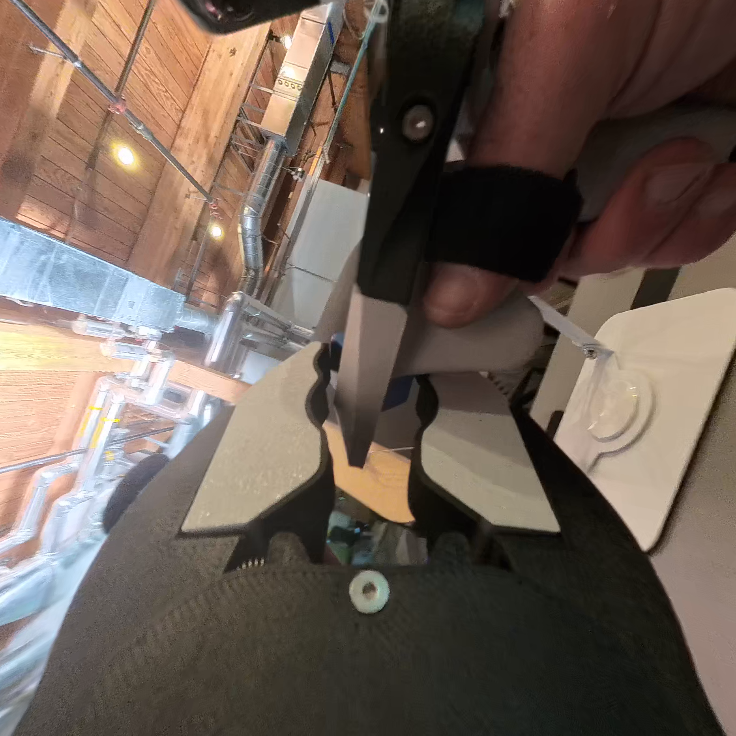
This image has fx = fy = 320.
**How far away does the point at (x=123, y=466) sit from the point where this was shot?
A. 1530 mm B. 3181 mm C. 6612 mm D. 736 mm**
B

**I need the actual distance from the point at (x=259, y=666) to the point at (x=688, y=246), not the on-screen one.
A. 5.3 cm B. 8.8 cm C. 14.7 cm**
C

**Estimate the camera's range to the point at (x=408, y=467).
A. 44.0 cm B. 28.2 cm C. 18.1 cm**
B

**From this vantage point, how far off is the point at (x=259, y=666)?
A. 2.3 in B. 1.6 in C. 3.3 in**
B

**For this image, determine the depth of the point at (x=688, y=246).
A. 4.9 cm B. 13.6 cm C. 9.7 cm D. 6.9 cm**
C

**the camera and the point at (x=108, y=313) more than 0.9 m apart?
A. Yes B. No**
A

